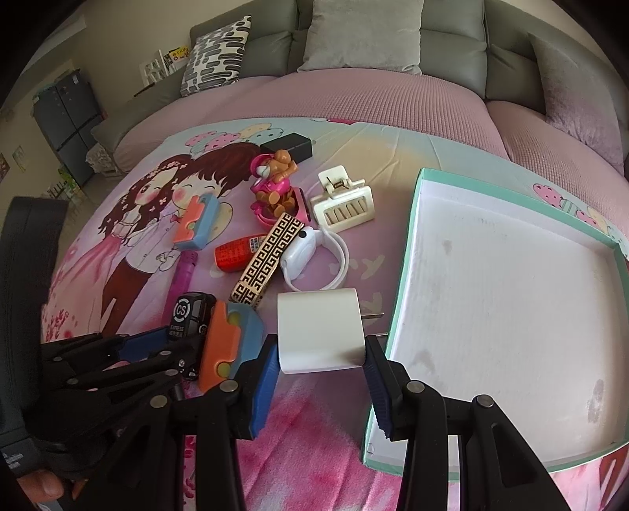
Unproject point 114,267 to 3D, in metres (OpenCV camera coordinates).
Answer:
(-0.268, -0.013, 0.234)

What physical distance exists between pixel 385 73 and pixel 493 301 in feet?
2.229

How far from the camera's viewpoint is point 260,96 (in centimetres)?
49.9

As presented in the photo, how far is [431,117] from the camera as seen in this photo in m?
0.333

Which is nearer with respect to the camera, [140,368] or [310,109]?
[140,368]

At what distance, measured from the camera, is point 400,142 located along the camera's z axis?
0.891 ft

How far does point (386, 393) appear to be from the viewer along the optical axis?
7.4cm

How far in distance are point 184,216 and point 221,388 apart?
0.725 feet

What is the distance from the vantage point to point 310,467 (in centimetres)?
11.6

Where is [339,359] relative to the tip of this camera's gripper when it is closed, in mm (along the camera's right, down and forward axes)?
(8, 1, -22)

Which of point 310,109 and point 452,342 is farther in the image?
point 310,109

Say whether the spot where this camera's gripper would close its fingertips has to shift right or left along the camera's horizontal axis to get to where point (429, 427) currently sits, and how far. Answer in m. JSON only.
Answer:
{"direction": "right", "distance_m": 0.031}

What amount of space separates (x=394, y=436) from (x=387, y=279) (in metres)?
0.130

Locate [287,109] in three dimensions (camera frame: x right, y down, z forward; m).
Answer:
(-0.064, -0.351, 0.413)

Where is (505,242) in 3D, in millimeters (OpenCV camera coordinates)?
(171, -32, 171)

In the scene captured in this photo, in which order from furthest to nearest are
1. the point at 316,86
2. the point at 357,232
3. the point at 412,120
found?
1. the point at 316,86
2. the point at 412,120
3. the point at 357,232

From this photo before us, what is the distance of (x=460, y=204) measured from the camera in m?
0.199

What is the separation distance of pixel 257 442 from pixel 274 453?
1.4cm

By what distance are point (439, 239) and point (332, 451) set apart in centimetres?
18.0

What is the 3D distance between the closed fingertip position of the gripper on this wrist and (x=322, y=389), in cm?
4.0

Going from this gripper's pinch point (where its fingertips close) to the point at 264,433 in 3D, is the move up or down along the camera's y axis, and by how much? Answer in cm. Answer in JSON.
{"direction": "down", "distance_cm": 6.6}

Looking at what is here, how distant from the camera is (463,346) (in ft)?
0.459

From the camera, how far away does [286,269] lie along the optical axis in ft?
0.556

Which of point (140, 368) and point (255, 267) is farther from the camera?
point (255, 267)

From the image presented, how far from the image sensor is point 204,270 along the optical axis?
21.1 centimetres

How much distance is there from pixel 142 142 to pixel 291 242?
0.973 metres

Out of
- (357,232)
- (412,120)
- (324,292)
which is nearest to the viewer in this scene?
(324,292)
